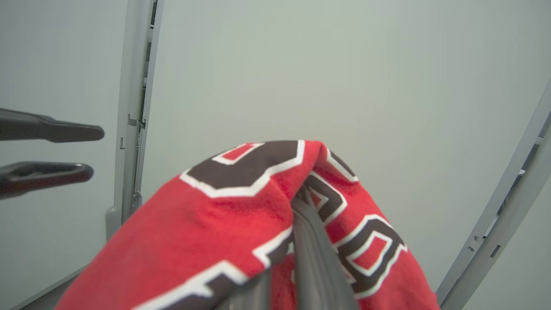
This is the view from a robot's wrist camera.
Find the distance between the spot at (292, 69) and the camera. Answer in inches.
20.6
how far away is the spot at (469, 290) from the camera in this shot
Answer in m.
0.505
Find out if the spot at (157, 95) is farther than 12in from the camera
Yes.
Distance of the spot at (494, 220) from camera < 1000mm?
Yes.
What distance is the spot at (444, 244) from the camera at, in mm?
509
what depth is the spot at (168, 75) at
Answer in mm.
625
